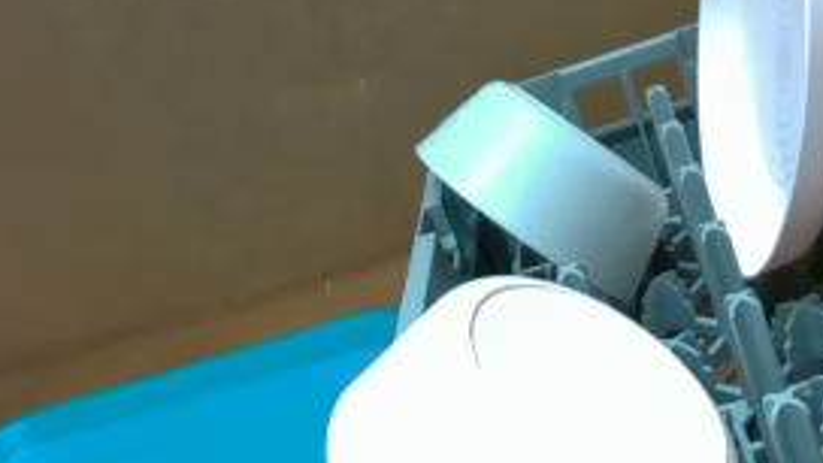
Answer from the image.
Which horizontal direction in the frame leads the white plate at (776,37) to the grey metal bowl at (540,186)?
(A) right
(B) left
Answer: (B)
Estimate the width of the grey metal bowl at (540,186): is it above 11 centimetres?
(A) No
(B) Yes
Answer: (A)
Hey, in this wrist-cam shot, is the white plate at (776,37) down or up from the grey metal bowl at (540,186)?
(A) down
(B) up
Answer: (B)
